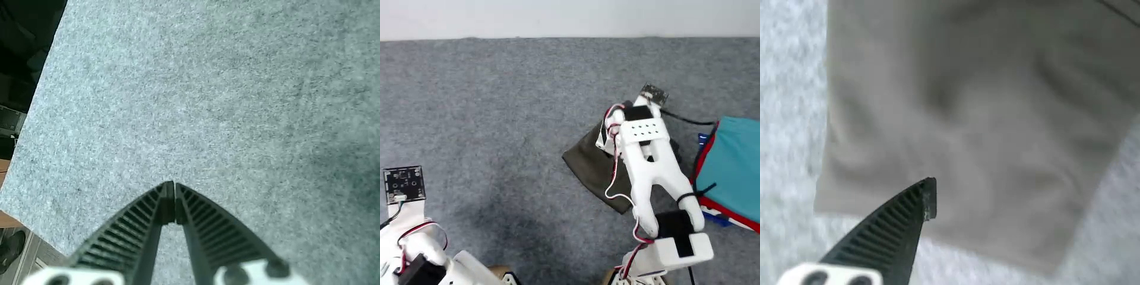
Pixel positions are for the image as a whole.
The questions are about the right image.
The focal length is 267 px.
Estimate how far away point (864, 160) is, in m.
0.18
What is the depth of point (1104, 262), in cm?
18.9
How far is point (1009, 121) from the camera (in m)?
0.16
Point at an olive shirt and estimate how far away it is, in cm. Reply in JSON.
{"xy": [985, 119], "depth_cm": 16.4}
